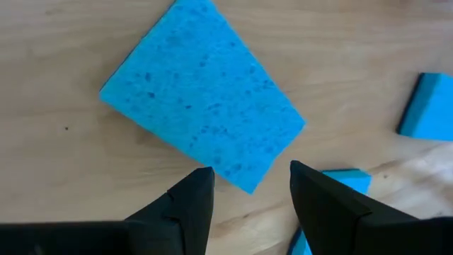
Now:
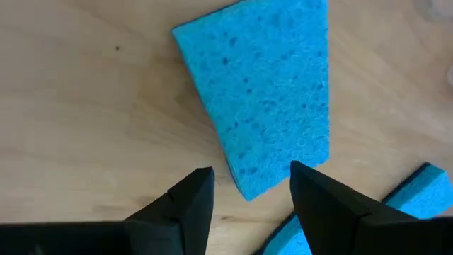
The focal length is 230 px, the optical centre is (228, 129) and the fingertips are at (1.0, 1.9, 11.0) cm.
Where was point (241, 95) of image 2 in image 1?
[184, 113]
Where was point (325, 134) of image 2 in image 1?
[287, 105]
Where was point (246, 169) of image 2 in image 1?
[230, 169]
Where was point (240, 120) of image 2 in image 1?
[196, 133]
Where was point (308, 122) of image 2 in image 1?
[262, 103]
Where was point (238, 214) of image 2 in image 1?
[255, 209]
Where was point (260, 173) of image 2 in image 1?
[247, 166]
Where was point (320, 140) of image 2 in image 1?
[286, 111]
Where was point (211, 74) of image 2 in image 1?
[145, 111]
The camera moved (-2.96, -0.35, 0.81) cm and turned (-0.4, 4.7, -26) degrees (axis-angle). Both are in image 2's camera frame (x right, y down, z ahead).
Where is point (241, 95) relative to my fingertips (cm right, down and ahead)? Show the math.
Match in image 1: (184, 113)
Lens distortion: small
Without the rotation = (184, 113) rotated by (0.4, -4.7, 26) degrees = (177, 89)
Parallax in x = 177 - 241 = -64 px
Pixels from centre = 177 - 228 = -51 px
Depth = (focal length × move right - pixels from centre × move ahead) / parallax = (230 × (-2.96) - (-51) × 0.81) / (-64) = (-680.8 - (-41.31)) / (-64) = -639.49 / (-64) = 10.0 cm
Right of the camera = (x - centre x) × depth / focal length = (241 - 228) × 10.0 / 230 = 0.6 cm
Down from the camera = (y - centre y) × depth / focal length = (95 - 129) × 10.0 / 230 = -1.5 cm
Offset = (right, down, depth) - fingertips = (0.6, -1.5, 10.0) - (1.0, 1.9, 11.0) = (-0.4, -3.4, -1.0) cm
Would the fingertips close on that exact spot? no
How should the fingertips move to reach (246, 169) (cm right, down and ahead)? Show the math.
Match in image 1: (230, 169)
Lens distortion: small
Without the rotation = (230, 169) rotated by (0.4, -4.7, 26) degrees = (194, 160)
Parallax in x = 194 - 246 = -52 px
Pixels from centre = 194 - 228 = -34 px
Depth = (focal length × move right - pixels from centre × move ahead) / parallax = (230 × (-2.96) - (-34) × 0.81) / (-52) = (-680.8 - (-27.54)) / (-52) = -653.26 / (-52) = 12.6 cm
Right of the camera = (x - centre x) × depth / focal length = (246 - 228) × 12.6 / 230 = 1.0 cm
Down from the camera = (y - centre y) × depth / focal length = (169 - 129) × 12.6 / 230 = 2.2 cm
Offset = (right, down, depth) - fingertips = (1.0, 2.2, 12.6) - (1.0, 1.9, 11.0) = (0.0, 0.3, 1.6) cm
Would the fingertips close on that exact spot? maybe
